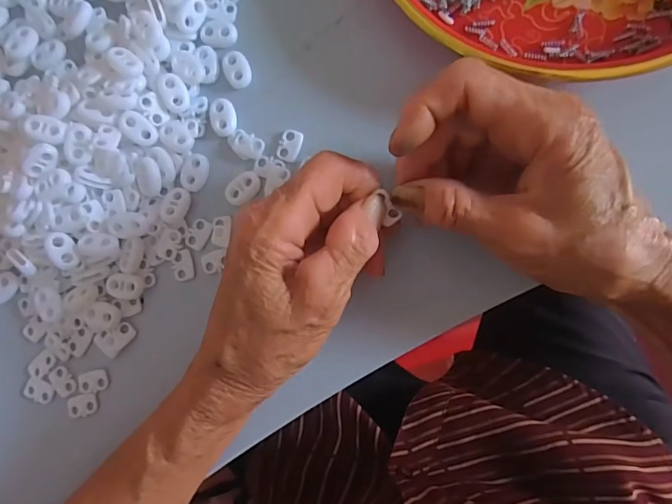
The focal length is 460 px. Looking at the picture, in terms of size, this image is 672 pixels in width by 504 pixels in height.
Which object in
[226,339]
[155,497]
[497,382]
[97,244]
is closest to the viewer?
[226,339]

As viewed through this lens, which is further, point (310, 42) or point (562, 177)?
point (310, 42)

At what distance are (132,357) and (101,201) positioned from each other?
9.4 cm

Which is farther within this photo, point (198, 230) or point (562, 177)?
point (198, 230)

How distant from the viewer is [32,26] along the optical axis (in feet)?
0.89

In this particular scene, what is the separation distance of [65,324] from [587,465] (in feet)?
1.23

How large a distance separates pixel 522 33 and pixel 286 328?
0.649 ft

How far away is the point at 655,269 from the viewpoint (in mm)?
179

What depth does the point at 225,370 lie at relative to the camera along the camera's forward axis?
199 millimetres

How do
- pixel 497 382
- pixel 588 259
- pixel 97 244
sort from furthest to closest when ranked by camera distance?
pixel 497 382 → pixel 97 244 → pixel 588 259

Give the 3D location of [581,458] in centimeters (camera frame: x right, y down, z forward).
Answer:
(18.6, 15.6, 34.6)

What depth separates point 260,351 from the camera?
0.19m

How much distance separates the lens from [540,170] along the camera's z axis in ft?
0.60

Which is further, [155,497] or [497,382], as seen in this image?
[497,382]

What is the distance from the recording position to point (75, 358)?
0.28 metres

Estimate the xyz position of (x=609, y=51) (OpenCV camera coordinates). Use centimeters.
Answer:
(13.9, -10.2, 23.2)

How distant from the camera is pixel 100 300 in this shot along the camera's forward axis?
272mm

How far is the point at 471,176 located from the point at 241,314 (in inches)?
5.07

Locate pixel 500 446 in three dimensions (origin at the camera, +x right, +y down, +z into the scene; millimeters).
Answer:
(133, 158, 370)

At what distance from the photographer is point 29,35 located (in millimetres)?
271

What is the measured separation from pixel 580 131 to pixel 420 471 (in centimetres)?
29.6

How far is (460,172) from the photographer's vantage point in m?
0.22

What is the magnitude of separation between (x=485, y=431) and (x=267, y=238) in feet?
0.93
